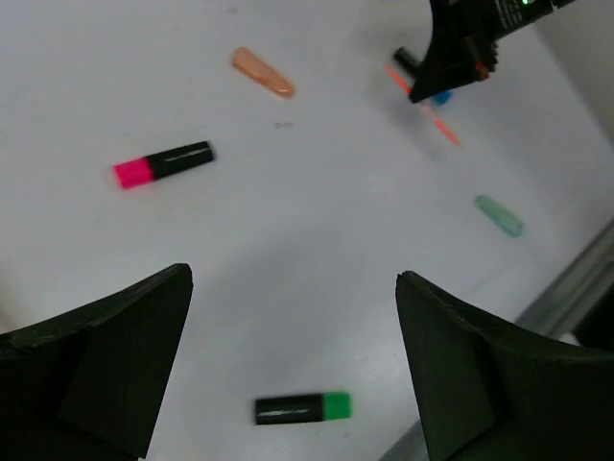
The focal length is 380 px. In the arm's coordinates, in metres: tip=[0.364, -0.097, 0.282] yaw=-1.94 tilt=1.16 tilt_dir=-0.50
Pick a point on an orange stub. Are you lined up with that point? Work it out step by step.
Orange stub: at (246, 61)
Spot straight below the gripper: (227, 312)
Offset right in the image ~ 0.002 m
Offset up in the image ~ 0.301 m
Image right, in the arm's axes = (cos(yaw), sin(yaw)) = (cos(-1.94), sin(-1.94)) = (-0.361, -0.933)
Image up, in the arm's axes = (-sin(yaw), cos(yaw)) = (0.933, -0.361)
Move = offset right * image right + offset up * image up = 0.002 * (-0.361, -0.933) + 0.301 * (0.933, -0.361) = (0.280, -0.111) m
Goal = tip + move = (0.364, -0.097) + (0.280, -0.111) = (0.644, -0.208) m
Distance to move = sqrt(0.280**2 + (-0.111)**2) = 0.301 m
Lined up (within 0.02 m)? 0.301 >= 0.02, so no
